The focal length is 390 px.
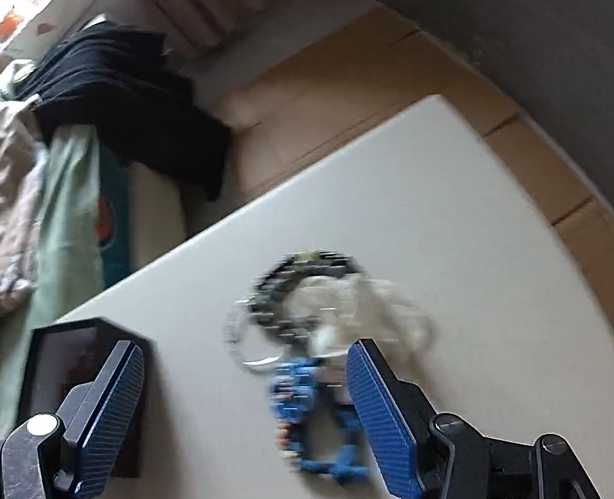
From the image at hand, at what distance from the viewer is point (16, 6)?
1423 millimetres

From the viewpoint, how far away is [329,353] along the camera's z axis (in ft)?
0.695

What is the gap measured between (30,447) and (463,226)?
0.232 meters

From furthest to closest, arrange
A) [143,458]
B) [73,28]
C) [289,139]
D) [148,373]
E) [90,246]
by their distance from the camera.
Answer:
[73,28] > [289,139] > [90,246] > [148,373] > [143,458]

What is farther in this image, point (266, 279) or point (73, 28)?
point (73, 28)

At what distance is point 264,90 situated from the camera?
115.7cm

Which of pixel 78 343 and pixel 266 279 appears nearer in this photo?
pixel 266 279

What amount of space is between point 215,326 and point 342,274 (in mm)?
102

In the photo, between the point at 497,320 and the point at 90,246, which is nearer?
the point at 497,320

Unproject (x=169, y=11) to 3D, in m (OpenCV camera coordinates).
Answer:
(-0.480, -0.902, 1.202)

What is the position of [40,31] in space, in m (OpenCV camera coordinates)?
(-1.046, -0.909, 1.129)

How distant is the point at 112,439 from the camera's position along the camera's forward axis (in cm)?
7.4

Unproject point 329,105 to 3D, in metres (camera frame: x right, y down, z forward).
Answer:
(0.069, -0.380, 0.993)

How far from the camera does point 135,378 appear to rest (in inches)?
3.78

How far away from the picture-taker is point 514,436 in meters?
0.161

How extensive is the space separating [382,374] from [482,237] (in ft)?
0.489

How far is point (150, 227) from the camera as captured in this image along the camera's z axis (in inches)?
27.84

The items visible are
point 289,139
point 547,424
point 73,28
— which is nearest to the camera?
point 547,424

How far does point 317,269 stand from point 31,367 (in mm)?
256

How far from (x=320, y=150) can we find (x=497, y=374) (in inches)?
32.22

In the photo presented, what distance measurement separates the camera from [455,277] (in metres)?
0.214

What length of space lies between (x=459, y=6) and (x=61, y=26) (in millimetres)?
1448

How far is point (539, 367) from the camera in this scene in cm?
17.1
